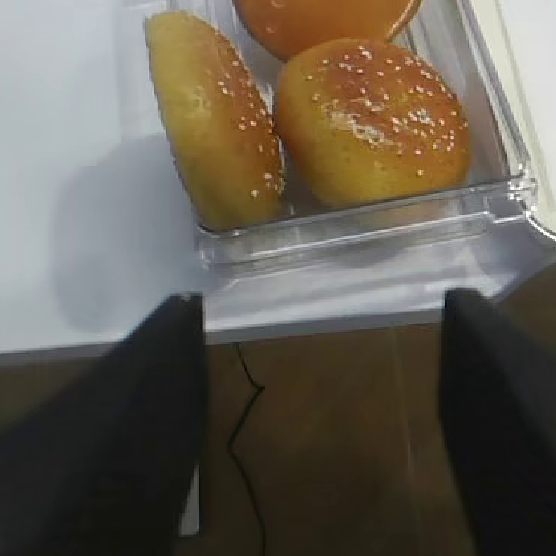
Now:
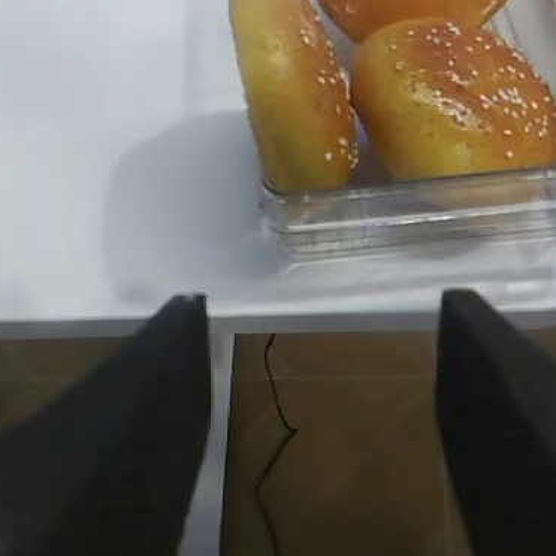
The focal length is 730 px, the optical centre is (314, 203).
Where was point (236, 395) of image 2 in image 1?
hidden
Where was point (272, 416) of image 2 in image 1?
[239, 373]
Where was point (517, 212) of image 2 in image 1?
[430, 227]
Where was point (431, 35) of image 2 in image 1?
[344, 62]
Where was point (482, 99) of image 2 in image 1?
[393, 122]
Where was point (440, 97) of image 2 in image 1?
[354, 125]
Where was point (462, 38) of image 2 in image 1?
[373, 62]
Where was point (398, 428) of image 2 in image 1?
[360, 373]
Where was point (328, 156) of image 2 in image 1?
[254, 193]
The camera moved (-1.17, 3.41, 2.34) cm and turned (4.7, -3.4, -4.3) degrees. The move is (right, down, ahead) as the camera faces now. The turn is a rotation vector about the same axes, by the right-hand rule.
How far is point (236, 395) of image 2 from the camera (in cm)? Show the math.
Match in image 1: hidden, so can't triangulate
Depth by eye ≈ 124.3 cm
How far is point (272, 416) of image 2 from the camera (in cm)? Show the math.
Match in image 1: (239, 373)
Lens distortion: small
Corrected for the turn = (239, 373) rotated by (-4.7, 3.4, 4.3) degrees = (266, 432)
Parallax in y = 432 − 416 = 16 px
Pixels from centre = 432 − 203 = 229 px
Depth = (focal length × move down − pixels from centre × move ahead) ÷ parallax = (730 × 3.41 − 229 × 2.34) ÷ 16 = (2489.3 − 535.86) ÷ 16 = 1953.44 ÷ 16 = 122.1 cm
